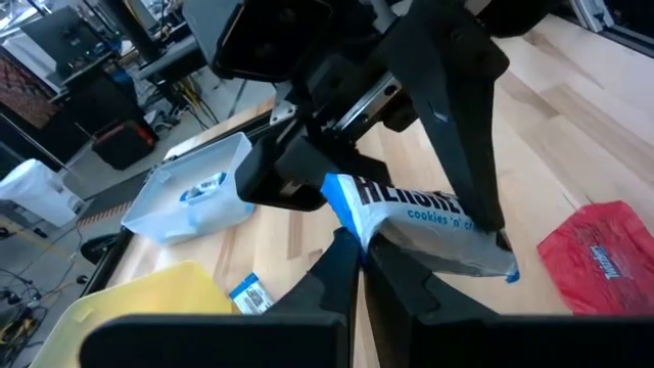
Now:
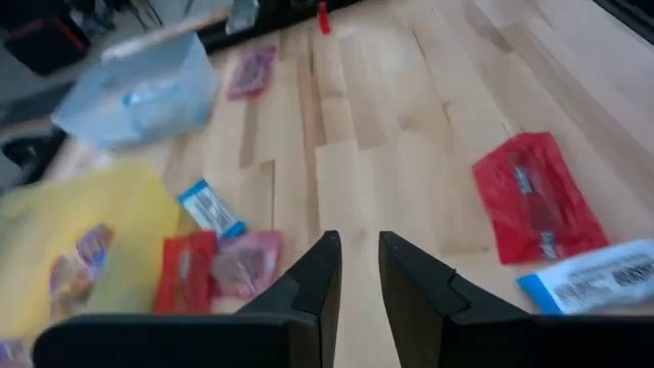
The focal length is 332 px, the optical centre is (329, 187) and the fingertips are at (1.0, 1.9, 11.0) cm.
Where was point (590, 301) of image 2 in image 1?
out of view
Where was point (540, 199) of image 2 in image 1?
[631, 286]
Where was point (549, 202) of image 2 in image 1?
[644, 289]
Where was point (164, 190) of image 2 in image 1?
[216, 286]
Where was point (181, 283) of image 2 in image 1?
out of view
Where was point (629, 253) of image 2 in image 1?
out of view
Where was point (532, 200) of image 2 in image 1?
[622, 287]
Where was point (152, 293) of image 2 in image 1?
out of view
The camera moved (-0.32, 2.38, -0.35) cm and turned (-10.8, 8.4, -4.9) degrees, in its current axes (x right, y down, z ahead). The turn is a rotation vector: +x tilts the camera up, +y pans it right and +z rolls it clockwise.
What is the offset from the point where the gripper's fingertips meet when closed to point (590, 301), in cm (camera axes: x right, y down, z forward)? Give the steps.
Match in image 1: out of view, so can't triangulate
Depth by eye ≈ 18.5 cm
Right of the camera ≈ 14.7 cm
Down from the camera ≈ 6.4 cm
From the fingertips = (right, down, depth) − fingertips = (14.7, 6.4, 18.5) − (1.0, 1.9, 11.0) = (13.7, 4.5, 7.5) cm
Between the fingers? no
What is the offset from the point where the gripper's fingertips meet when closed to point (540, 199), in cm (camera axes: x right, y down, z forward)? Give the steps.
Match in image 1: (631, 286)
Lens distortion: small
Without the rotation = (631, 286) rotated by (10.8, -8.4, 4.9) degrees = (537, 234)
Disparity in y = 234 − 199 = 35 px
Pixels from centre = 234 − 187 = 47 px
Depth = (focal length × move down − pixels from centre × move ahead) / disparity = (332 × 2.38 − 47 × (-0.35)) / 35 = (790.16 − (-16.45)) / 35 = 806.61 / 35 = 23.0 cm
Right of the camera = (x − centre x) × depth / focal length = (540 − 329) × 23.0 / 332 = 14.6 cm
Down from the camera = (y − centre y) × depth / focal length = (199 − 187) × 23.0 / 332 = 0.8 cm
From the fingertips = (right, down, depth) − fingertips = (14.6, 0.8, 23.0) − (1.0, 1.9, 11.0) = (13.6, -1.1, 12.0) cm
Between the fingers? no
